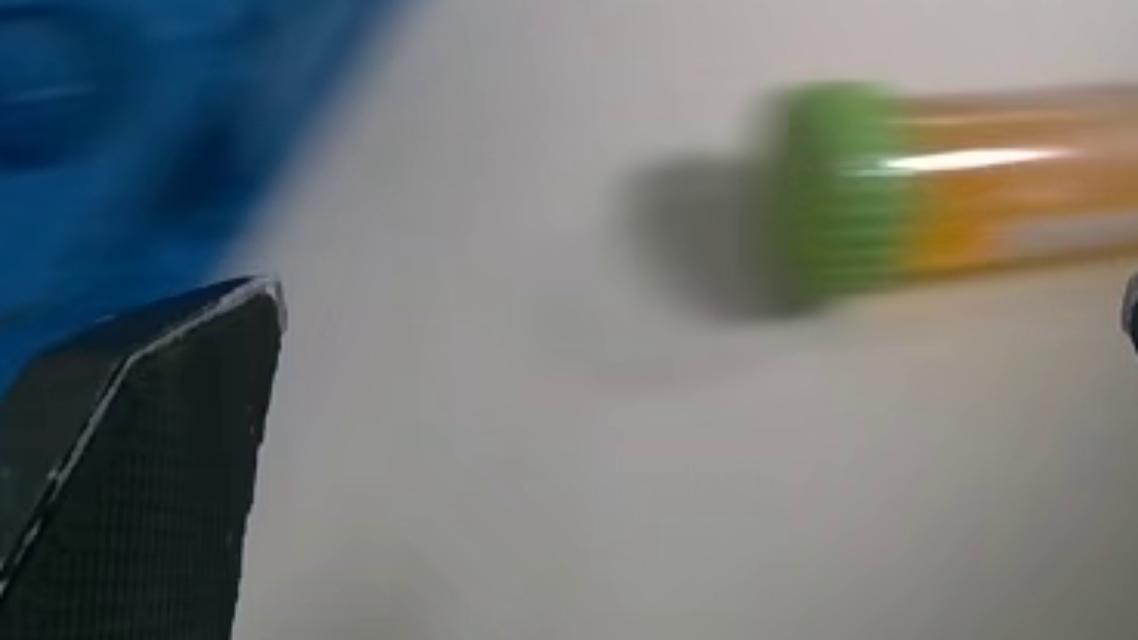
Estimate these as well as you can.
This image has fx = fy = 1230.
- Does the green screw cap at pixel (842, 205) lie within pixel columns 0 to width / 2?
= no
- Is the claim 'the green screw cap at pixel (842, 205) is not on the right side of the photo' correct?
= no
